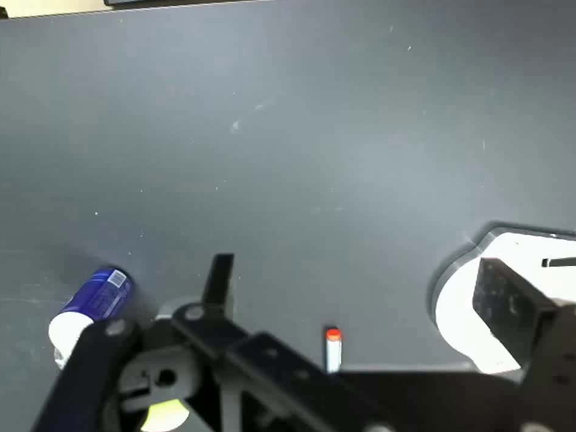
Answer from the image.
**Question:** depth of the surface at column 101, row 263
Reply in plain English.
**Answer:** The surface at column 101, row 263 sits about 52.4 centimetres away.

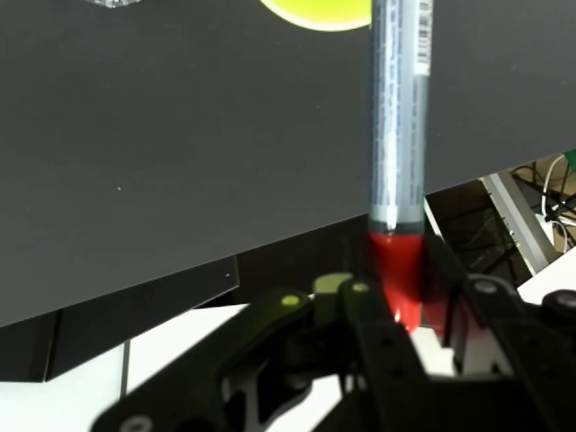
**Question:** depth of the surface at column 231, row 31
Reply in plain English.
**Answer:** The surface at column 231, row 31 sits about 31.4 centimetres away.

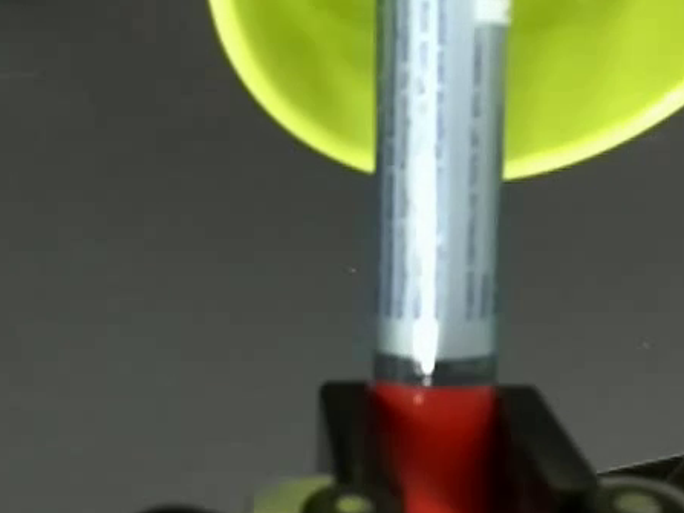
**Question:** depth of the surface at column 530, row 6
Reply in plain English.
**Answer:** The surface at column 530, row 6 sits about 20.6 centimetres away.

